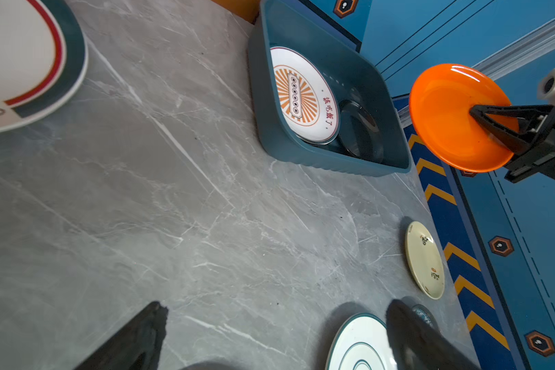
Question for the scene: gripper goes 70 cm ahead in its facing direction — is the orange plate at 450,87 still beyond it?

No.

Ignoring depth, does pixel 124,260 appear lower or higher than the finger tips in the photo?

Higher.

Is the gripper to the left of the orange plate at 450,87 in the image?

Yes.

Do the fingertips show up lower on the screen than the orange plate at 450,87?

Yes.

